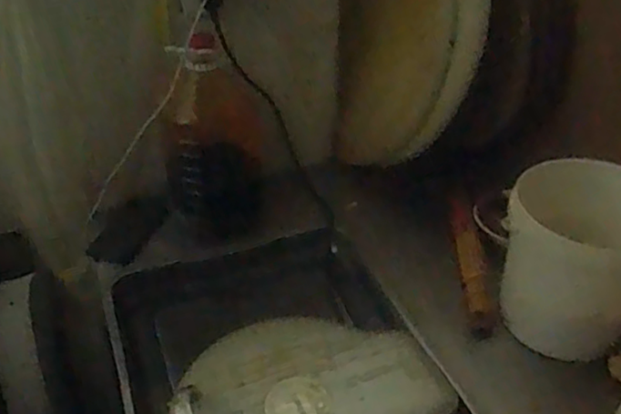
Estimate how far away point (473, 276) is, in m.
0.962
